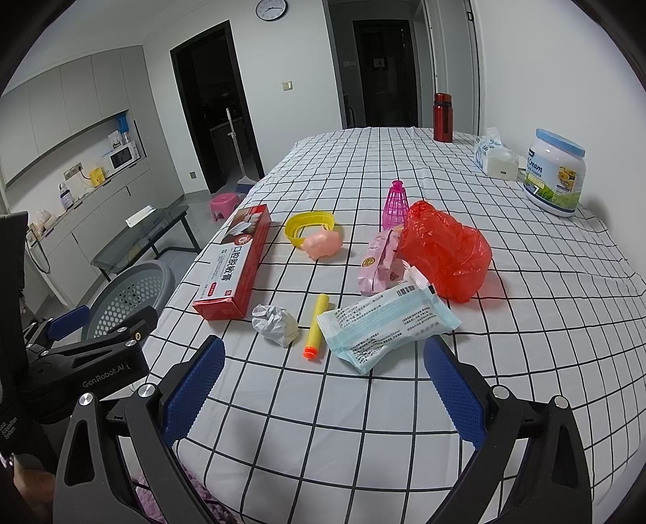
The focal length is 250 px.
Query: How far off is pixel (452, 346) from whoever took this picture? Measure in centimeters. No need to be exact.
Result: 20
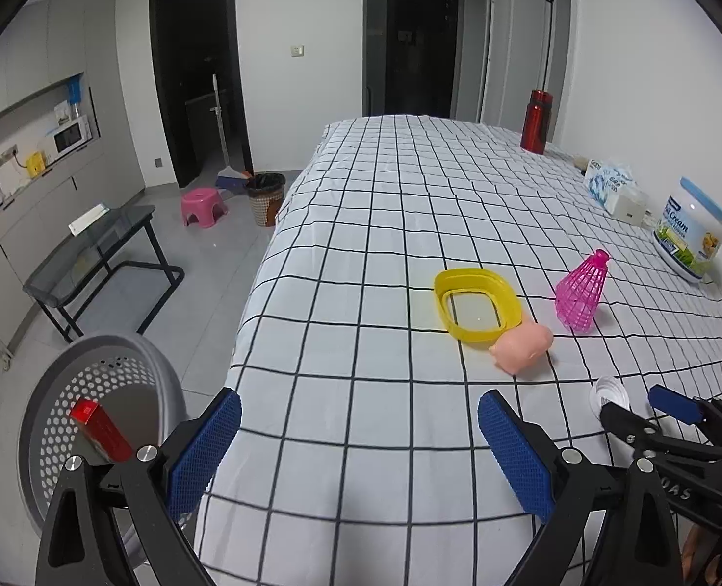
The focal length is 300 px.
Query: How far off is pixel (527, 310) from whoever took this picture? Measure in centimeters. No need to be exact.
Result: 24
